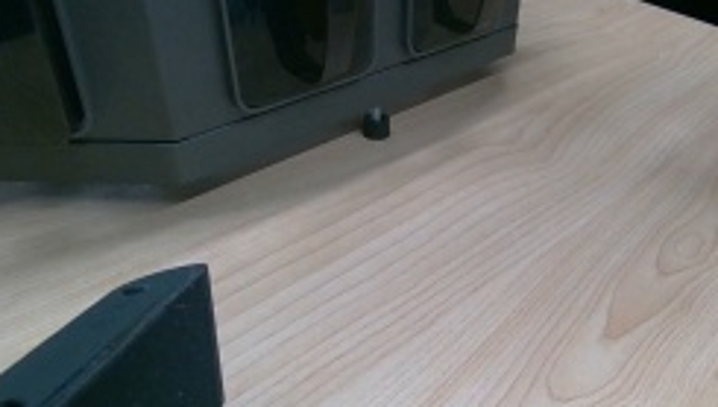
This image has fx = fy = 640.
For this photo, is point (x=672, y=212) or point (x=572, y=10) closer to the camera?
Point (x=672, y=212)
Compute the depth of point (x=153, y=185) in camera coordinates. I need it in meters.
0.320 m
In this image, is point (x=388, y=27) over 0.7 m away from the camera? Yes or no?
No
